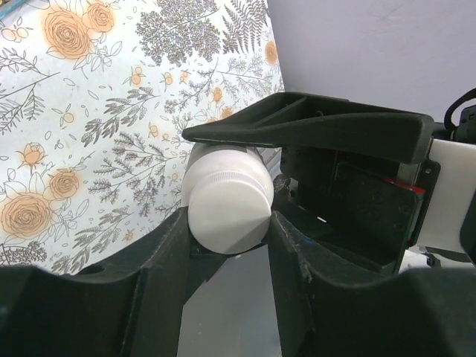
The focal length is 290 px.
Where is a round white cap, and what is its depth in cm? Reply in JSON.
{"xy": [228, 206], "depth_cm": 13.5}
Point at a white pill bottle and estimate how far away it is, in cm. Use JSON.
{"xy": [227, 184], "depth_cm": 13.1}
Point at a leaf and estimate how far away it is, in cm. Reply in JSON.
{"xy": [13, 187], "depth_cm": 24.9}
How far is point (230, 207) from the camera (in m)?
0.135
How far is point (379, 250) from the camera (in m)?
0.162
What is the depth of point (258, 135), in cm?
15.7
